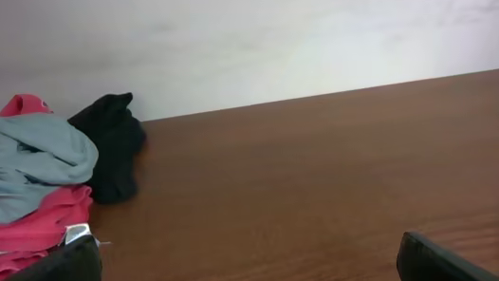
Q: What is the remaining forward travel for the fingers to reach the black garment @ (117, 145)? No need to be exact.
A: Approx. 34 cm.
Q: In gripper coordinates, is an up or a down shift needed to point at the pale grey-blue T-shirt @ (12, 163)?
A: Down.
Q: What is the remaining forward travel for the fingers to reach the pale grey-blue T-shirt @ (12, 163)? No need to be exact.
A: Approx. 21 cm.
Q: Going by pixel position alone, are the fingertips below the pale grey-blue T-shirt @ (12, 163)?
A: Yes.
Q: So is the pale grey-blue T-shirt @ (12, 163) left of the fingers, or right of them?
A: Left.
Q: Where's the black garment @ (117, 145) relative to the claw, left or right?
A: Left.
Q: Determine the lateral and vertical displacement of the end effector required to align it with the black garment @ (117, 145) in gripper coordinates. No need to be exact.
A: 20 cm to the left, then 13 cm down.
